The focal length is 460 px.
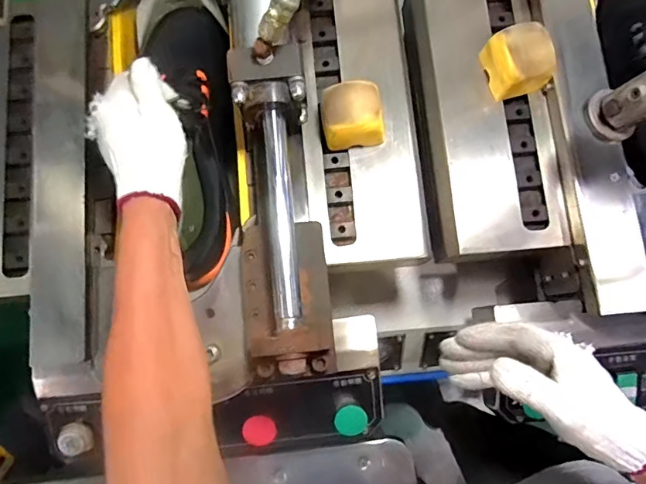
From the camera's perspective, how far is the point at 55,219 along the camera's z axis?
48.3 centimetres

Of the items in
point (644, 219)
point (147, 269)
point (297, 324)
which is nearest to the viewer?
point (147, 269)

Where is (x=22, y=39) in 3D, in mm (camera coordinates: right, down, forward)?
(-359, -242, 550)

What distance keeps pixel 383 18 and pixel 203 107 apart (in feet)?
0.781

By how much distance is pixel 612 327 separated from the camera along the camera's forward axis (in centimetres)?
57.2

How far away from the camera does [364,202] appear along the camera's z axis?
0.512 metres

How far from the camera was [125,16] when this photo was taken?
56.7 centimetres

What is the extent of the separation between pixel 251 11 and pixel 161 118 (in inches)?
5.37

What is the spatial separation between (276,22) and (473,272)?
1.584ft

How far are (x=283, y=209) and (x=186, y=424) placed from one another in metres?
0.196

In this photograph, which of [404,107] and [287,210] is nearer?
[287,210]

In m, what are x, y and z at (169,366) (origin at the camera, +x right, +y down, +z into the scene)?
(-0.116, 0.094, 0.348)

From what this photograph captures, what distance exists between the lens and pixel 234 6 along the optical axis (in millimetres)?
445

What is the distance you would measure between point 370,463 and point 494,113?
525mm

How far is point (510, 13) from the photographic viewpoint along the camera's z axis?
548 mm

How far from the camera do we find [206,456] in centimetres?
33.8

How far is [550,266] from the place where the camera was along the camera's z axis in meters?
0.563

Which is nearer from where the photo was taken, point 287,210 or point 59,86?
point 287,210

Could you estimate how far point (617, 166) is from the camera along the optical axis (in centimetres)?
48.2

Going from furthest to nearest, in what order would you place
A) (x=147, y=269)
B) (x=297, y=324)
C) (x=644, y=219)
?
(x=644, y=219), (x=297, y=324), (x=147, y=269)

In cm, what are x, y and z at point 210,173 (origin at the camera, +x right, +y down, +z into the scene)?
(-12.1, -7.3, 49.3)

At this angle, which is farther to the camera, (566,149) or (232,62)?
(566,149)

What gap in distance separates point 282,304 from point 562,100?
0.375m
